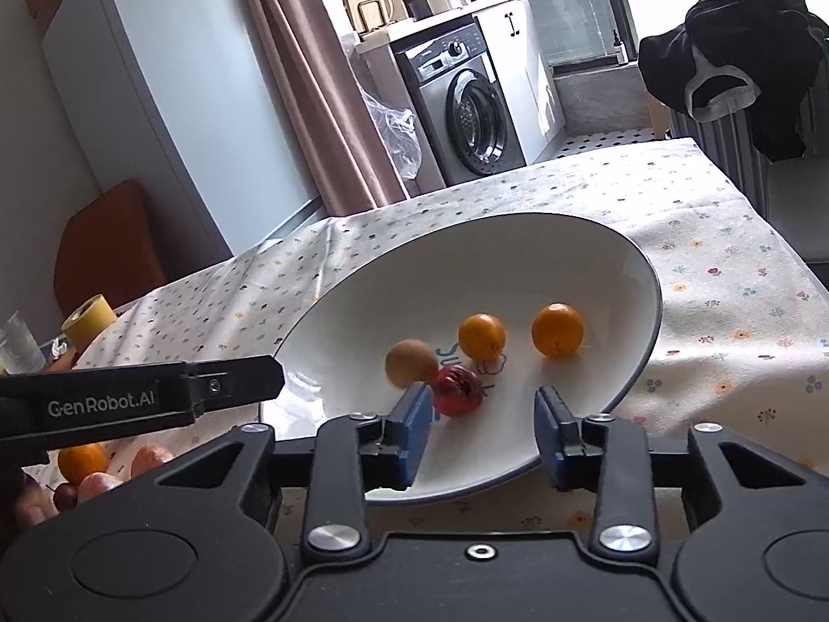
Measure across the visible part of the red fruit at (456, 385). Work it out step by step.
True size ≈ 2.4 cm
Opposite edges: (453, 366), (461, 416)
Size in the image = √((461 - 453)² + (416 - 366)²) = 51 px
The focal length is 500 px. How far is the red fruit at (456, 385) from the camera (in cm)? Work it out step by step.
Depth = focal length × true size / size in the image = 500 × 2.4 / 51 = 23.5 cm
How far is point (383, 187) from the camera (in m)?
1.382
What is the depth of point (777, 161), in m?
0.959
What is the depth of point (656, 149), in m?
0.436
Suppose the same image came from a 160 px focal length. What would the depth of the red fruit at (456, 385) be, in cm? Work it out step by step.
Depth = focal length × true size / size in the image = 160 × 2.4 / 51 = 7.5 cm
